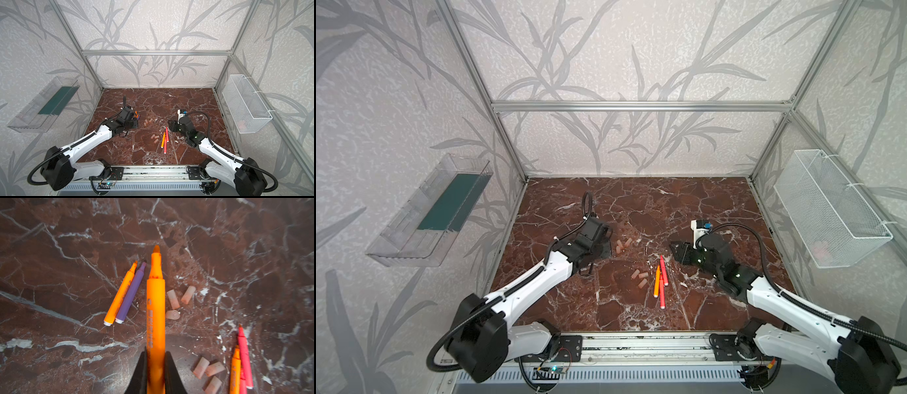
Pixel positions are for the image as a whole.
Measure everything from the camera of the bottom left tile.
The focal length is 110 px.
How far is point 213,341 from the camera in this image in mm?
239

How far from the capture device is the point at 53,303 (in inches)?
7.27

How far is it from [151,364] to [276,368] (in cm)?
36.6

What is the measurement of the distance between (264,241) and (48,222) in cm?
52.2

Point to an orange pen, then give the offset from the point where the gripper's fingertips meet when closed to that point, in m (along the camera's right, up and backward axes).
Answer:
(156, 317), offset (0.000, 0.035, 0.009)

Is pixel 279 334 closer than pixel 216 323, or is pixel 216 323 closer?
pixel 216 323

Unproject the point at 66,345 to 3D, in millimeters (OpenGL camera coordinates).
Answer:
(-148, -77, -181)

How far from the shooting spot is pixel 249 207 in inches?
12.69

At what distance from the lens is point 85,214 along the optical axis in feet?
0.710

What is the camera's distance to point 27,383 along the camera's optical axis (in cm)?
16.4

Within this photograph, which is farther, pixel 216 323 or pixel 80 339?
pixel 216 323

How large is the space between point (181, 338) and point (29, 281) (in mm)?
283

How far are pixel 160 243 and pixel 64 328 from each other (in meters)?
0.235

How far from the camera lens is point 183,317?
0.232 metres

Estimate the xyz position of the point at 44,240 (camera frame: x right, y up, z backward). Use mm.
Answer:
(-198, 91, -195)

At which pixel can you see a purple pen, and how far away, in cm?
(130, 292), 20.3 cm

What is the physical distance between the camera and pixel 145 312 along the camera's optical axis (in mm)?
216

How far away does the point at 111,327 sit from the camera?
19.9cm
